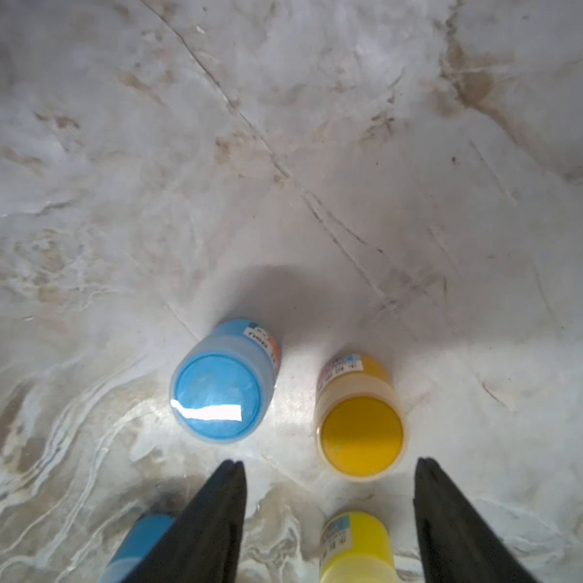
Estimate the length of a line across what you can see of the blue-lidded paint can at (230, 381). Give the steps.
True span ≈ 3.2 cm
Endpoints: (189, 353), (268, 408)
Span in the image = sqrt((268 - 189)^2 + (408 - 353)^2) = 96 px
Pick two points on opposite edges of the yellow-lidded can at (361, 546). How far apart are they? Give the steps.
True span ≈ 3.1 cm
Endpoints: (321, 546), (391, 546)
Span in the image = 391 - 321 = 70 px
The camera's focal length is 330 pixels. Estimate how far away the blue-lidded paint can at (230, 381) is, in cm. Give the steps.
Distance = focal length * true span / span in the image = 330 * 3.2 / 96 = 11.0 cm
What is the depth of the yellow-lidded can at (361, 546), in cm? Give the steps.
Distance = focal length * true span / span in the image = 330 * 3.1 / 70 = 14.6 cm
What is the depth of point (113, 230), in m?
0.132
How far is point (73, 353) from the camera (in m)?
0.141
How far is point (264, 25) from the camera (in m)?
0.120
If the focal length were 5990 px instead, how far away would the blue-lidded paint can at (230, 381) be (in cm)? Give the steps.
Distance = focal length * true span / span in the image = 5990 * 3.2 / 96 = 199.7 cm
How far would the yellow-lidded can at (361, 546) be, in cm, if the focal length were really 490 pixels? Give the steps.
Distance = focal length * true span / span in the image = 490 * 3.1 / 70 = 21.7 cm
